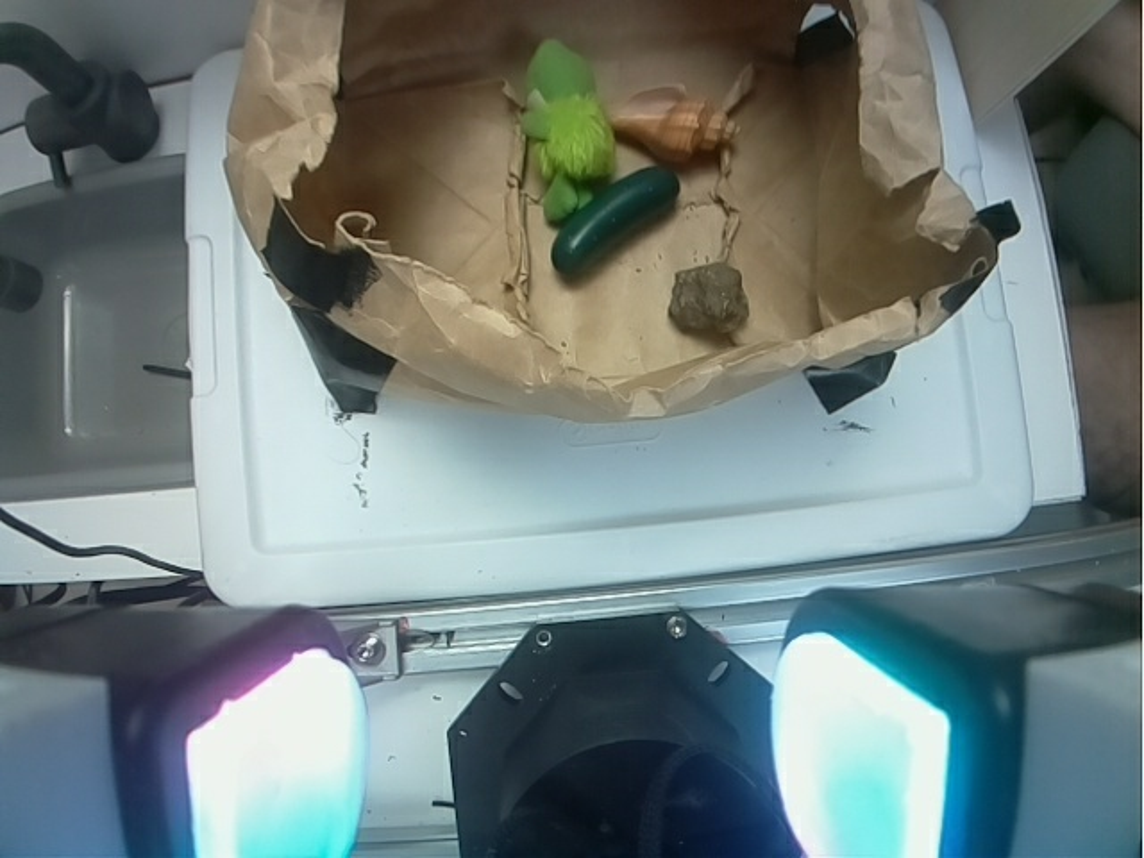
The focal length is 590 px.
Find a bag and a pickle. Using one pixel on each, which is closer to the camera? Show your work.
Bag: at (449, 329), depth: about 16.1 cm
Pickle: at (612, 218), depth: about 27.3 cm
Compare the depths: 16.1 < 27.3
Answer: bag
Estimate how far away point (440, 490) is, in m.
0.28
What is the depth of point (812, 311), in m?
0.28
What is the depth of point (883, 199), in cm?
20.0
